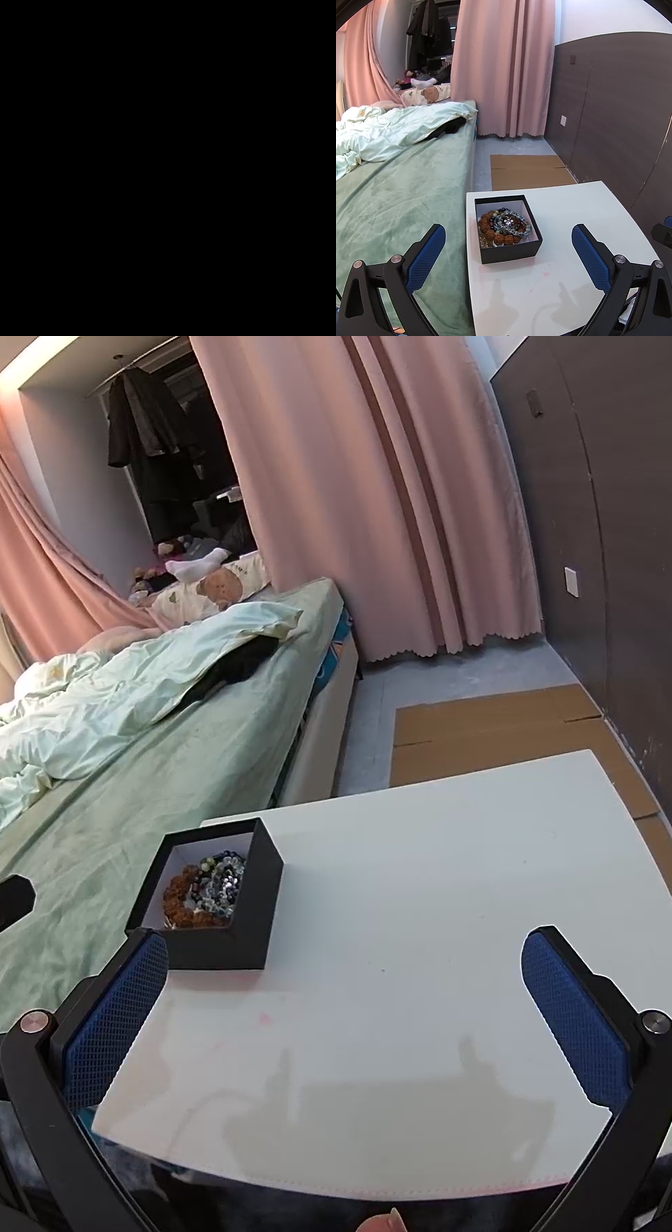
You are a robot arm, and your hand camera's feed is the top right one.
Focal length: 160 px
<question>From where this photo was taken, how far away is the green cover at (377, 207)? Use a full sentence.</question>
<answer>The green cover at (377, 207) appears at a camera distance of 32.6 cm.</answer>
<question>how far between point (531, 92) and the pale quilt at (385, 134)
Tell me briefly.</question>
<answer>Straight-line distance, point (531, 92) to the pale quilt at (385, 134): 143.3 cm.</answer>
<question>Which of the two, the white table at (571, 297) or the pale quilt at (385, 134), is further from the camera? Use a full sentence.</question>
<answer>From the camera's viewpoint, the farther of the white table at (571, 297) and the pale quilt at (385, 134) is the pale quilt.</answer>
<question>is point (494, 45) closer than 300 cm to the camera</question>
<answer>Yes.</answer>
